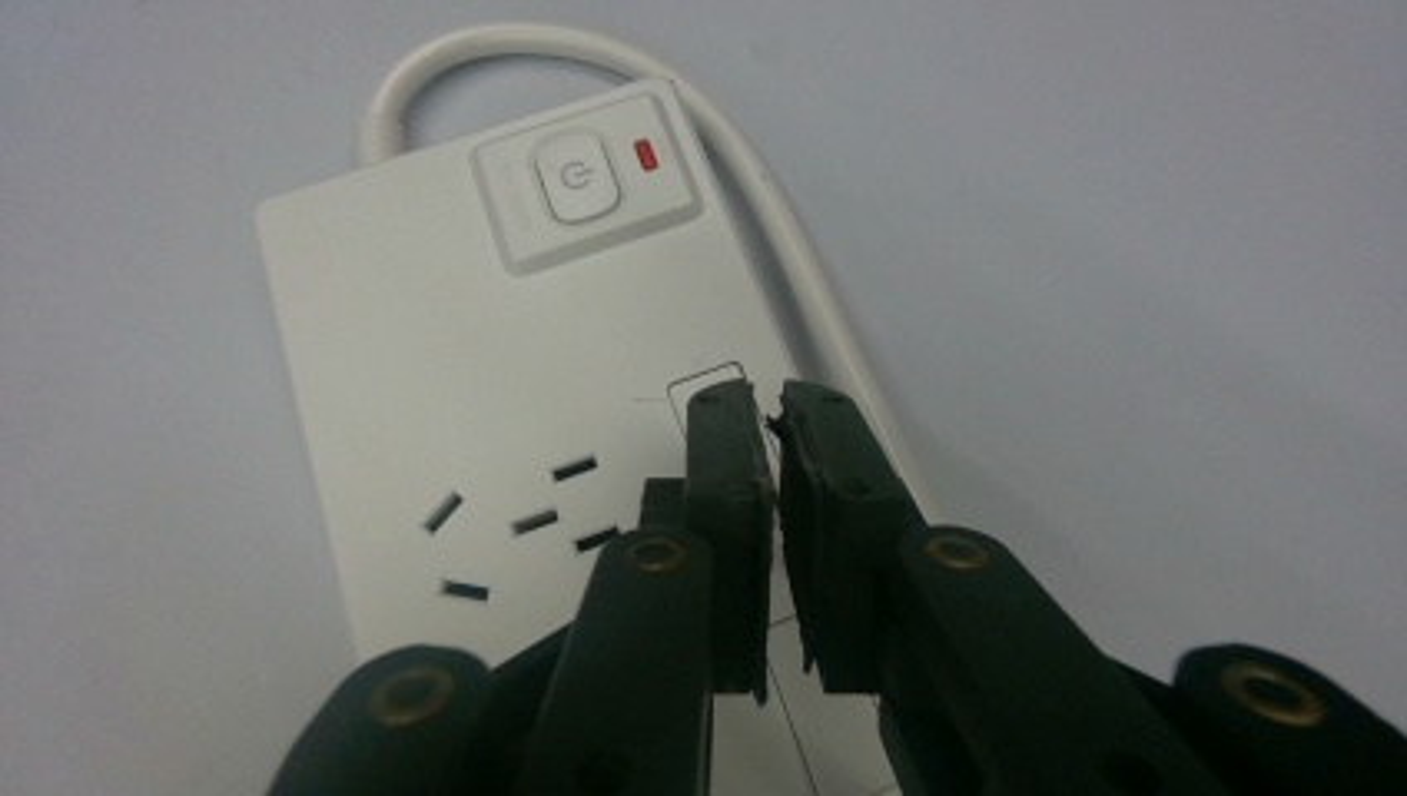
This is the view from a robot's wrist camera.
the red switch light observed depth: 14 centimetres.
